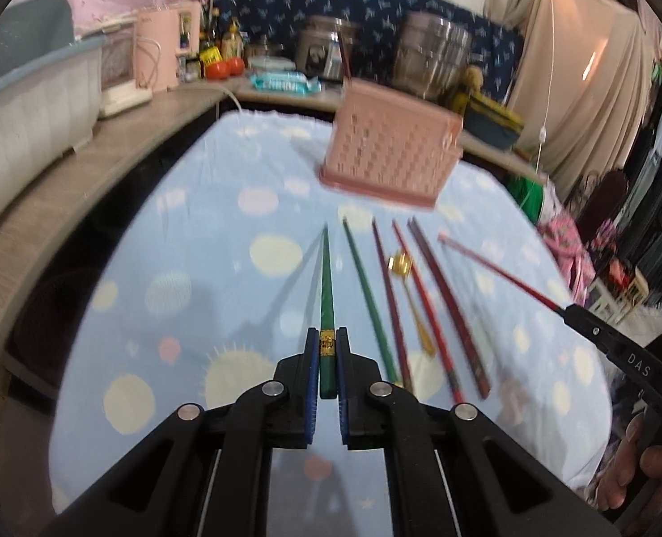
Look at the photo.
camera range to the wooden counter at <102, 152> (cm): 27
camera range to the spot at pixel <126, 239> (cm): 24
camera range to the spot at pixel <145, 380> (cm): 16
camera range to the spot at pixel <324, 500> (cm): 14
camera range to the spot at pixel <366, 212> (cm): 35
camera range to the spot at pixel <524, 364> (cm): 24
